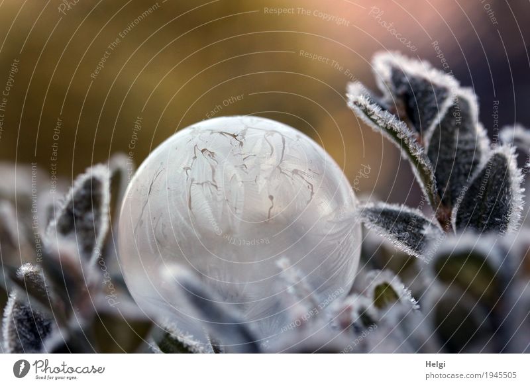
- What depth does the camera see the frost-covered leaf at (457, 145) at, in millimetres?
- 125mm
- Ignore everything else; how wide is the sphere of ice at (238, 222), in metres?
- 0.040m
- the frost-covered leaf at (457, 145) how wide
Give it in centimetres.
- 1.1cm
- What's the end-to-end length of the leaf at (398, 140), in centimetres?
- 2.3cm
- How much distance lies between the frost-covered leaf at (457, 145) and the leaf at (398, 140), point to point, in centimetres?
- 1.4cm
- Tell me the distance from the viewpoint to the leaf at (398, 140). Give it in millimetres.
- 117mm
